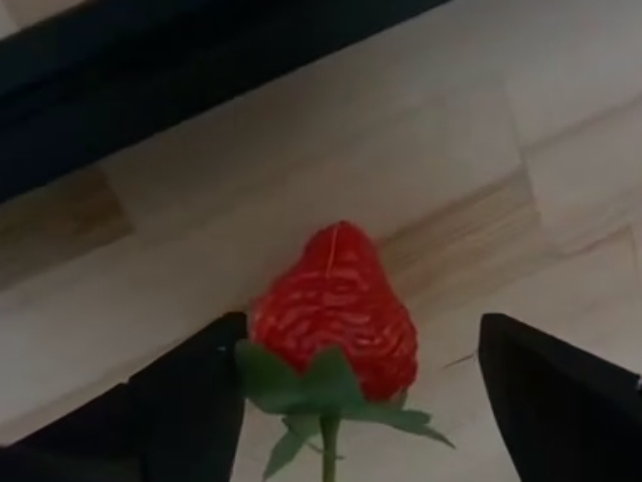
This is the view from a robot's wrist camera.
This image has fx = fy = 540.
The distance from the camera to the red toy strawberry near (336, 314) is eighty-seven millimetres.
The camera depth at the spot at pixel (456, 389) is one hundred twenty-eight millimetres.
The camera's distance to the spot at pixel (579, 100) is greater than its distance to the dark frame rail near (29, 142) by thirty-two millimetres.
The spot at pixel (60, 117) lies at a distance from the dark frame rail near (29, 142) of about six millimetres.
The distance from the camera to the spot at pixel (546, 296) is one hundred twenty-four millimetres.
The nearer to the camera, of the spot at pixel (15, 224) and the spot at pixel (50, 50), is the spot at pixel (50, 50).
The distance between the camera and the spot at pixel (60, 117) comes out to seventy-eight millimetres.
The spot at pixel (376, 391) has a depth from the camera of ninety millimetres.
